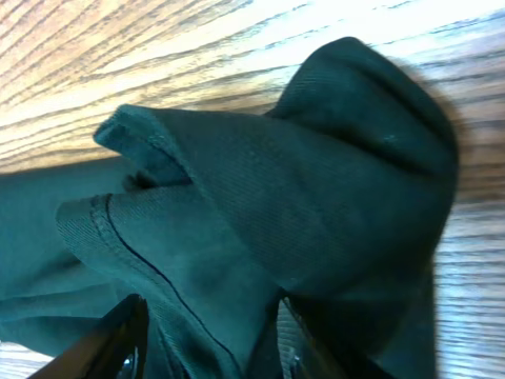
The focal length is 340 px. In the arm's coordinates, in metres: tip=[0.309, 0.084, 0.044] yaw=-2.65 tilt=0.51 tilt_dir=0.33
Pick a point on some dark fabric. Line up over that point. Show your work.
Dark fabric: pixel (285, 203)
Where the gripper would land: (276, 233)
Error right in the picture ≈ 0.014 m
Error up in the picture ≈ 0.030 m
Picture right, in the arm's axes = (cos(yaw), sin(yaw)) = (cos(-2.65), sin(-2.65)) = (-0.882, -0.472)
Picture up, in the arm's axes = (-sin(yaw), cos(yaw)) = (0.472, -0.882)
Move = error right × picture right + error up × picture up = 0.014 × (-0.882, -0.472) + 0.030 × (0.472, -0.882) = (0.002, -0.033) m
Target = tip + move = (0.309, 0.084) + (0.002, -0.033) = (0.311, 0.051) m
Length of the move = √(0.002² + (-0.033)²) = 0.033 m
Lined up before the move (within 0.02 m)? 0.033 ≥ 0.02, so no
